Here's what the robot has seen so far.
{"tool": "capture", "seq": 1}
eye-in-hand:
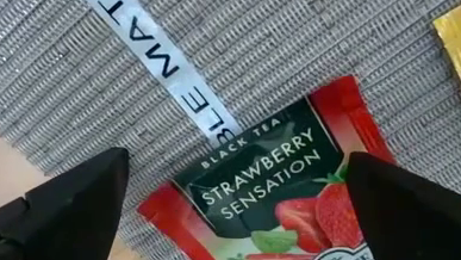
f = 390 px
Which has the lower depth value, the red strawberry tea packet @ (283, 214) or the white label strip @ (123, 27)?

the white label strip

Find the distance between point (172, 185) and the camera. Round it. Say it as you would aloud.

ten centimetres

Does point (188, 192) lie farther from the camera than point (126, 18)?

yes

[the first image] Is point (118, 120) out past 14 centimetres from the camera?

no

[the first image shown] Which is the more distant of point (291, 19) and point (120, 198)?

point (120, 198)

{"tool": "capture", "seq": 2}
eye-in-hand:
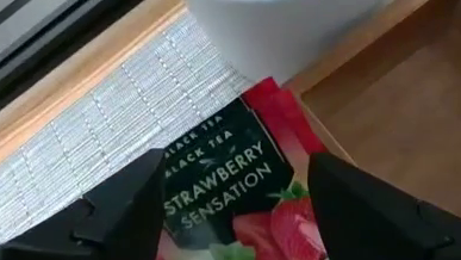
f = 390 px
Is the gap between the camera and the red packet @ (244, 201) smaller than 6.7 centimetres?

no

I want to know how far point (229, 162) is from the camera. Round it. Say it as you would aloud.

twelve centimetres

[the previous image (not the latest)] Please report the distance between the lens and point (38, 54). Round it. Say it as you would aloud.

eight centimetres

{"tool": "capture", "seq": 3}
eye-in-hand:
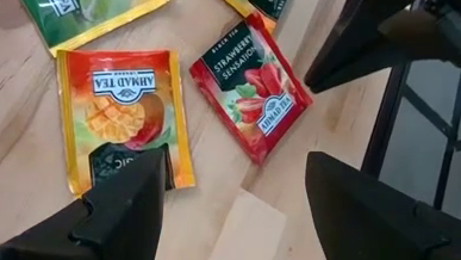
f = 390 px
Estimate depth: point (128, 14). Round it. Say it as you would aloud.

twenty centimetres

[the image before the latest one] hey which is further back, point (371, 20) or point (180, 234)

point (371, 20)

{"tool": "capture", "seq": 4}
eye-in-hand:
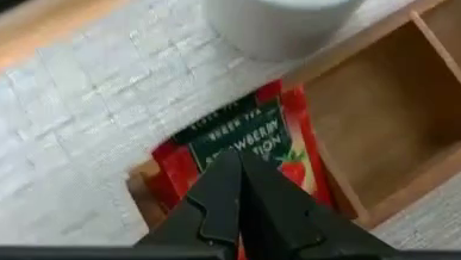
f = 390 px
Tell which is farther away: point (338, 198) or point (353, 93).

point (353, 93)

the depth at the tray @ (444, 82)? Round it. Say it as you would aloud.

twenty centimetres

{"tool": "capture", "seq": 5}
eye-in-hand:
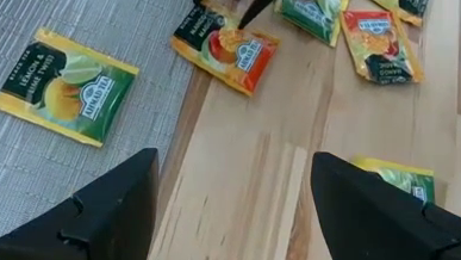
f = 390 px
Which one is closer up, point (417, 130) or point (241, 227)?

point (241, 227)

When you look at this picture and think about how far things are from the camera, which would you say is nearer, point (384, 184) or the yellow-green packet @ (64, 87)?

point (384, 184)

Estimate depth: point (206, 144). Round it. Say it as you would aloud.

twenty-eight centimetres

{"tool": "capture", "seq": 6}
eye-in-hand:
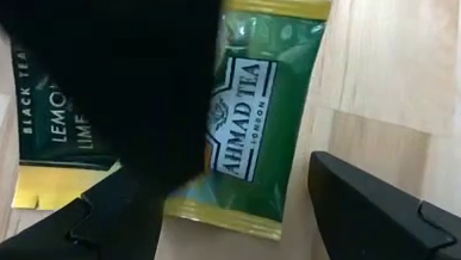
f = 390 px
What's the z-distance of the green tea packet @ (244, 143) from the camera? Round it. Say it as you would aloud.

ten centimetres

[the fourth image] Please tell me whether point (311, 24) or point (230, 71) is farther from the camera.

point (230, 71)

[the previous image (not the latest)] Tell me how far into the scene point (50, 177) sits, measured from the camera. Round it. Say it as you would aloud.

twenty-four centimetres

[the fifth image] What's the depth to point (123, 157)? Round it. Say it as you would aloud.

twenty-six centimetres

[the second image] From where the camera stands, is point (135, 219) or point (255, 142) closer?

point (135, 219)

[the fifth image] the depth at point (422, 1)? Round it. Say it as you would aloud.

thirty-nine centimetres

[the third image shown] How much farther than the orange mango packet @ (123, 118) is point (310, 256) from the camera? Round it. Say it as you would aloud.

seven centimetres

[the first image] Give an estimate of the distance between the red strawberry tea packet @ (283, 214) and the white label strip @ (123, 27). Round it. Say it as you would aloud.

six centimetres

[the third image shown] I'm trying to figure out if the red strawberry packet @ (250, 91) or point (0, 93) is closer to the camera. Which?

point (0, 93)

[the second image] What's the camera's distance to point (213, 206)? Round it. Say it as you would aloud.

twelve centimetres

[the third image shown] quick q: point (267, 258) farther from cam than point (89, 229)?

yes

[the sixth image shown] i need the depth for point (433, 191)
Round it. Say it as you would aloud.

eleven centimetres

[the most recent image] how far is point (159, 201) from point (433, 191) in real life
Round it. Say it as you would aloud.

seven centimetres

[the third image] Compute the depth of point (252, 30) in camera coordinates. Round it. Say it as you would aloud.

twenty-four centimetres

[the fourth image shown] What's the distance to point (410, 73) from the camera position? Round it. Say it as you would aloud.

twenty-two centimetres

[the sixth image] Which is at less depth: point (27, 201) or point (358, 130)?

point (27, 201)

